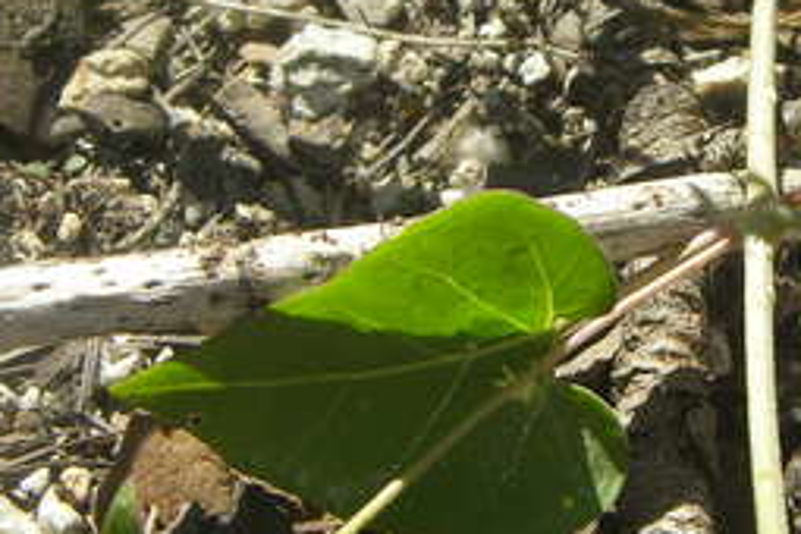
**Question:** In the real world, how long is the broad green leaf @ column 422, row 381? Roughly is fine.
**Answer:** 4 cm

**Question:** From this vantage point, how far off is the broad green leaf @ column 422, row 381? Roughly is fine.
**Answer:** 21 cm

